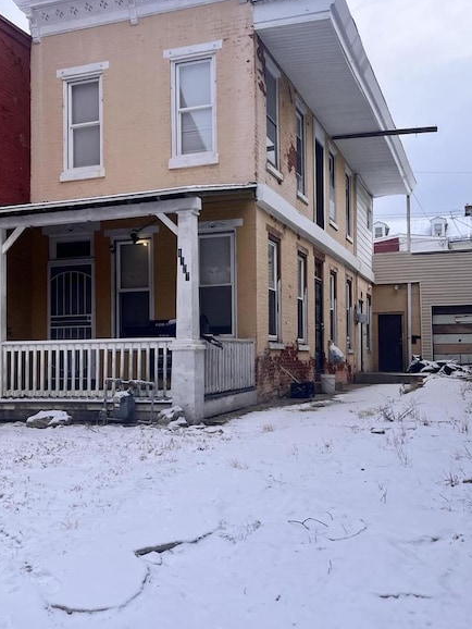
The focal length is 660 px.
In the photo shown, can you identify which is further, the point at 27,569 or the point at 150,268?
the point at 150,268

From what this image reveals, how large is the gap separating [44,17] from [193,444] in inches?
379

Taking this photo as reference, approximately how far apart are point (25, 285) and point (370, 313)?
44.0 ft

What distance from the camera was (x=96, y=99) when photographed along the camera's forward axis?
41.2ft

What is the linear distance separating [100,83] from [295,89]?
395cm

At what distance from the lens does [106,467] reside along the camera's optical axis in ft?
19.4

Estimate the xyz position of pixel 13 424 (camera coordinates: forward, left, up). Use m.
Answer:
(9.39, 3.16, -1.57)

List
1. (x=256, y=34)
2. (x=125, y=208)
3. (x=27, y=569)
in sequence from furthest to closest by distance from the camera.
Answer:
(x=256, y=34) → (x=125, y=208) → (x=27, y=569)

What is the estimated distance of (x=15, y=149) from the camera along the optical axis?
12.6 meters

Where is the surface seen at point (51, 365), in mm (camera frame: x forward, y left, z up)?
(10329, 2879, -794)

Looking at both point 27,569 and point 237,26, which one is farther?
point 237,26

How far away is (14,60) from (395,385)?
11.5 meters

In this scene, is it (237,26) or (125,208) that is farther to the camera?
(237,26)

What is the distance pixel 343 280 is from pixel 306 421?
9811 millimetres

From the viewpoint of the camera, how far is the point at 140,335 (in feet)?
37.8

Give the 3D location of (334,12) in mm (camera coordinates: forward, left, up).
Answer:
(10886, -1610, 4926)

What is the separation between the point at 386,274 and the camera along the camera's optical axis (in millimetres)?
24067

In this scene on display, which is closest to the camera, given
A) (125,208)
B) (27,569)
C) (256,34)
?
(27,569)

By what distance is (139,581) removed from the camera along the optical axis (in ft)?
11.0

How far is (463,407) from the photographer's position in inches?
362

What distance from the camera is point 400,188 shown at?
2187cm

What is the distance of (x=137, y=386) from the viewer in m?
9.47

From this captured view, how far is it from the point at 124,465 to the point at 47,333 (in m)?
7.06
